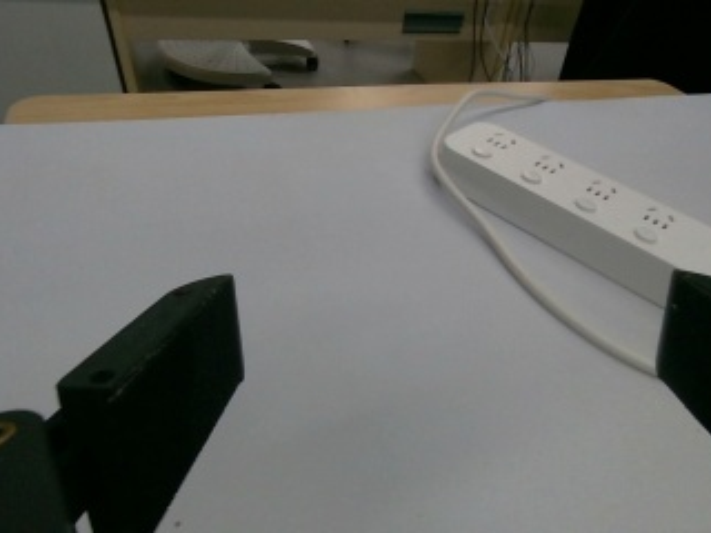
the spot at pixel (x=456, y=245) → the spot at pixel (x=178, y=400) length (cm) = 25.7
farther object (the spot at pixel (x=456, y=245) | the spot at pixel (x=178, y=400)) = spot at pixel (x=456, y=245)
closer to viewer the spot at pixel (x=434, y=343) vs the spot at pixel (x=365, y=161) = spot at pixel (x=434, y=343)
